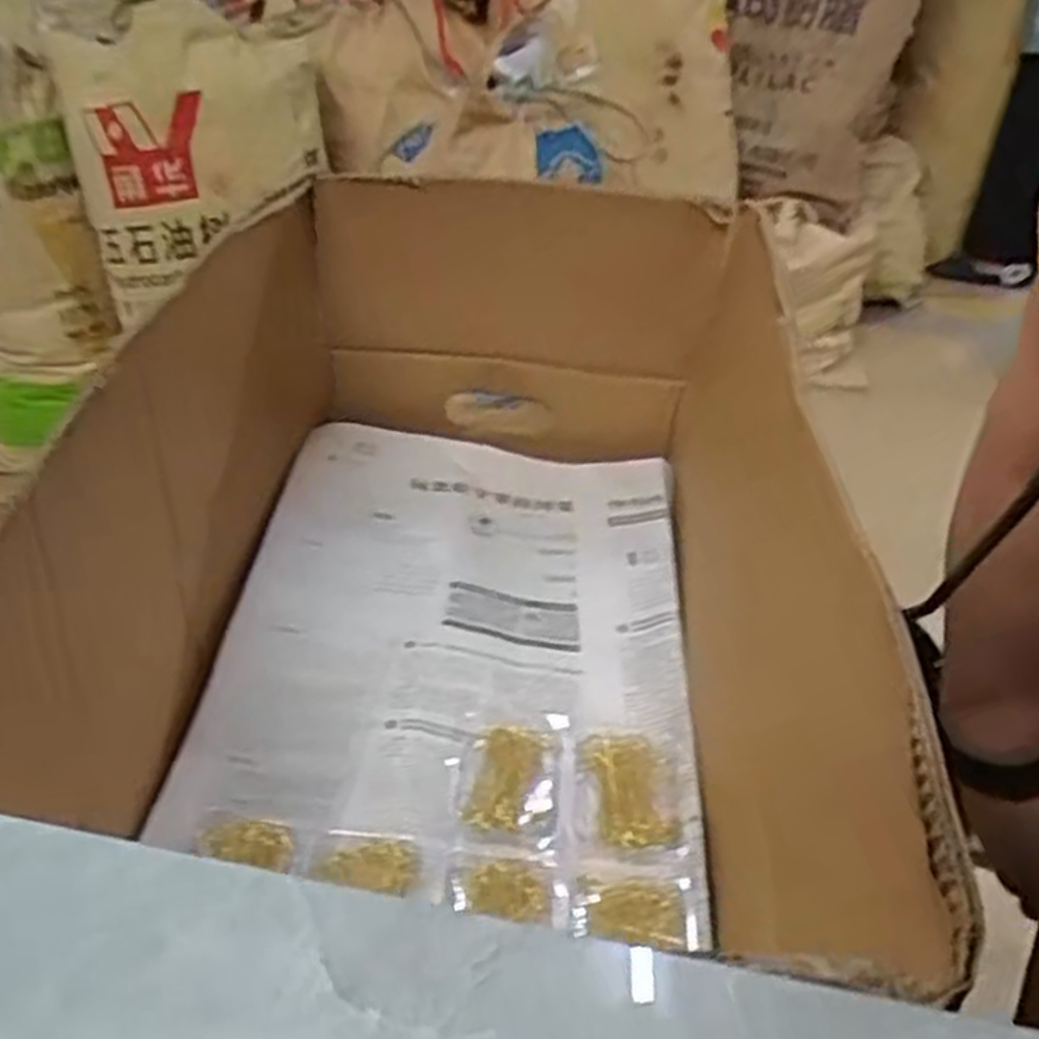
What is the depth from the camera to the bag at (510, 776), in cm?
59.0
